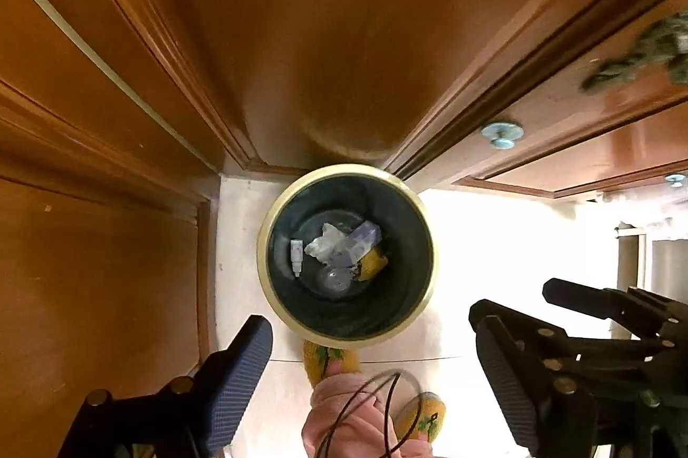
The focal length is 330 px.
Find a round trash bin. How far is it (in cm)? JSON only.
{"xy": [361, 313], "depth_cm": 53.2}
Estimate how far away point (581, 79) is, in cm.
17.4
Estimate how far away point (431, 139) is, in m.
0.36
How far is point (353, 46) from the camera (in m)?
0.19
